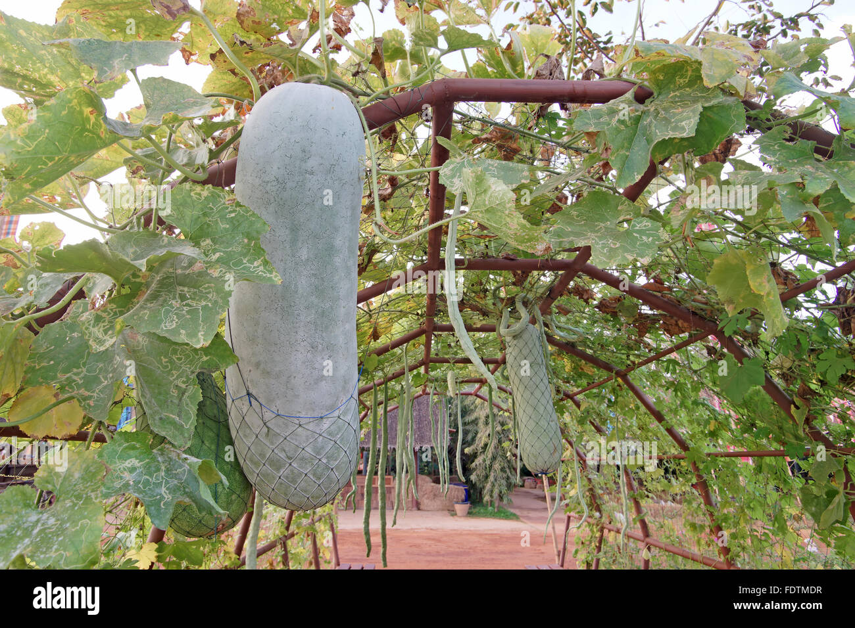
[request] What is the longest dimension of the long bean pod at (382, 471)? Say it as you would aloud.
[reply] Seventy centimetres.
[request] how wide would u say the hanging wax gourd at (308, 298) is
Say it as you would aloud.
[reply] Twenty-one centimetres.
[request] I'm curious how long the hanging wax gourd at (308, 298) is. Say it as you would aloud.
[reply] Seventy-three centimetres.
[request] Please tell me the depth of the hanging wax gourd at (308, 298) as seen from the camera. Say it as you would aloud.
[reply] One hundred sixteen centimetres.
